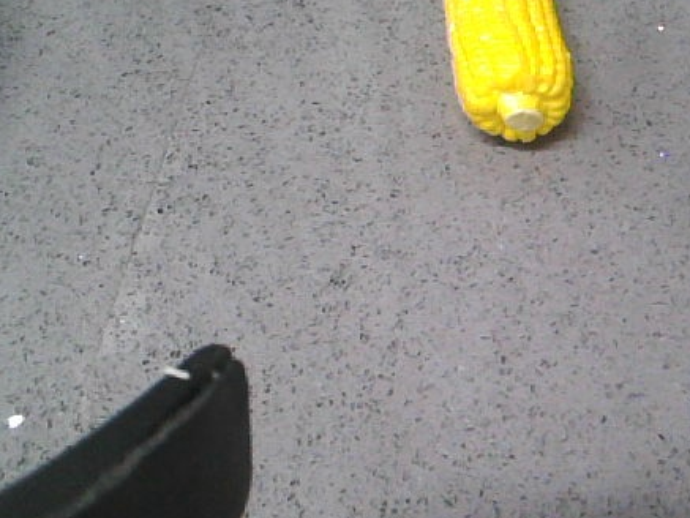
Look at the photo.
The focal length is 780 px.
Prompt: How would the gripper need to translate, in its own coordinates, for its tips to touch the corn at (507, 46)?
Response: Right by 1.4 centimeters / up by 1.1 centimeters / forward by 22.0 centimeters.

